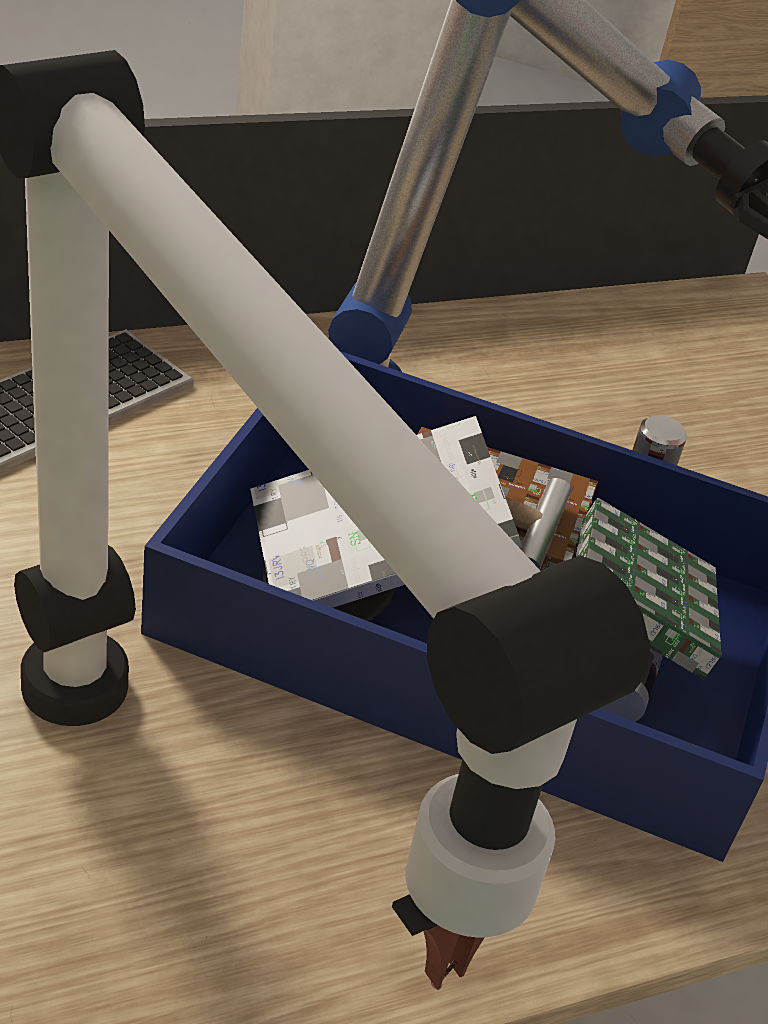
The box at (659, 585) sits 135 centimeters from the camera.
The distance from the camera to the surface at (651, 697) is 145 centimeters.
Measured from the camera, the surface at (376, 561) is 140 centimeters away.
